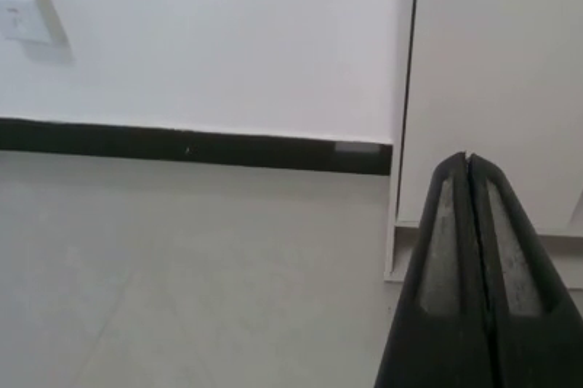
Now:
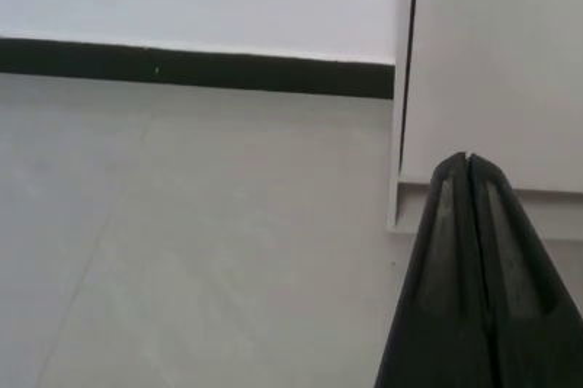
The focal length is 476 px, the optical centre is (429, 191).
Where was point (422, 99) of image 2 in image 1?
[415, 148]
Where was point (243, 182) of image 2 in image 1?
[258, 240]
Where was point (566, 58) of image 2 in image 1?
[524, 114]
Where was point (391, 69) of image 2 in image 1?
[389, 147]
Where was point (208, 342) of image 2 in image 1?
[222, 374]
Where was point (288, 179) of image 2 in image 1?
[298, 238]
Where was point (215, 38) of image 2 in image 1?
[242, 122]
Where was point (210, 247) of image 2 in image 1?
[226, 294]
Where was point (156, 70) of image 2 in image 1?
[187, 149]
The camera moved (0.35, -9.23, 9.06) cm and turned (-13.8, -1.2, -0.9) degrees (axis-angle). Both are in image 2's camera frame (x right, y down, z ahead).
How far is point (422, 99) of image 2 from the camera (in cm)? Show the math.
Match in image 1: (415, 148)
Lens distortion: small
Without the rotation = (415, 148) rotated by (13.8, 1.2, 0.9) degrees = (426, 27)
Parallax in y = 27 - 99 = -72 px
Pixels from centre = 27 - 191 = -164 px
Depth = (focal length · move down - pixels from centre · move ahead) / parallax = (476 · (-9.23) - (-164) · 9.06) / (-72) = (-4393.48 - (-1485.84)) / (-72) = -2907.64 / (-72) = 40.4 cm
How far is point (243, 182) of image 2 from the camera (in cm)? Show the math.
Match in image 1: (258, 240)
Lens distortion: small
Without the rotation = (258, 240) rotated by (13.8, 1.2, 0.9) degrees = (269, 122)
Parallax in y = 122 - 182 = -60 px
Pixels from centre = 122 - 191 = -69 px
Depth = (focal length · move down - pixels from centre · move ahead) / parallax = (476 · (-9.23) - (-69) · 9.06) / (-60) = (-4393.48 - (-625.14)) / (-60) = -3768.34 / (-60) = 62.8 cm
